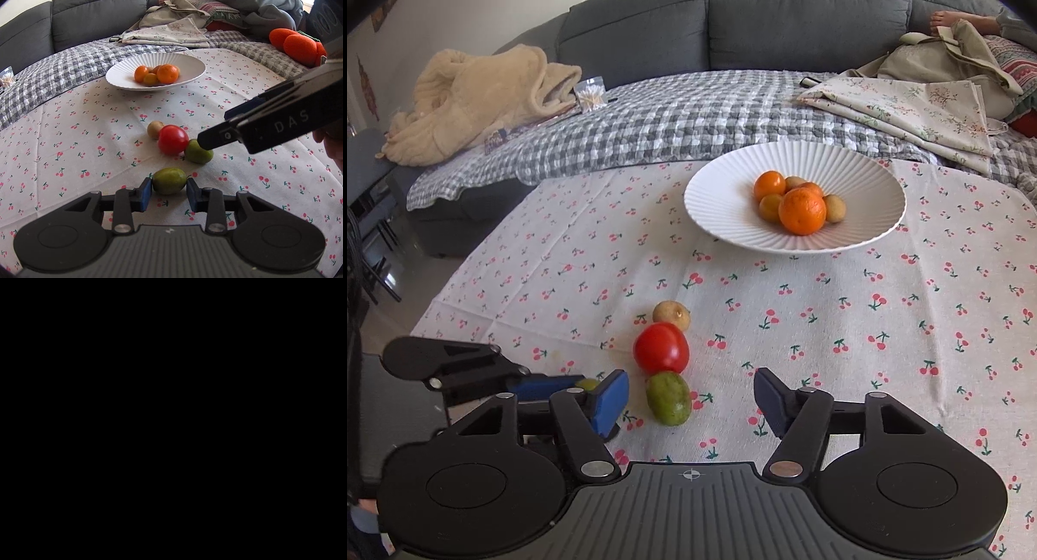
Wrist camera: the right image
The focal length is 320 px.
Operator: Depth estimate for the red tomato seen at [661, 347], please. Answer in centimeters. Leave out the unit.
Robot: 20.3
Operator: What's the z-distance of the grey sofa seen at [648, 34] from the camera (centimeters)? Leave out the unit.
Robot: 74.5
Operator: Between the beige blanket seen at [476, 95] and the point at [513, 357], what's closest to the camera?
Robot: point at [513, 357]
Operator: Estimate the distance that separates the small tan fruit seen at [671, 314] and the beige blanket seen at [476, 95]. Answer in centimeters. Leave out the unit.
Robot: 123.3
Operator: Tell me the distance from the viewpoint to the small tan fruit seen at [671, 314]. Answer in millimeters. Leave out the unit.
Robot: 231
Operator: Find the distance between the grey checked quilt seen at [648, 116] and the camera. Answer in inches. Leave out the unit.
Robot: 18.5
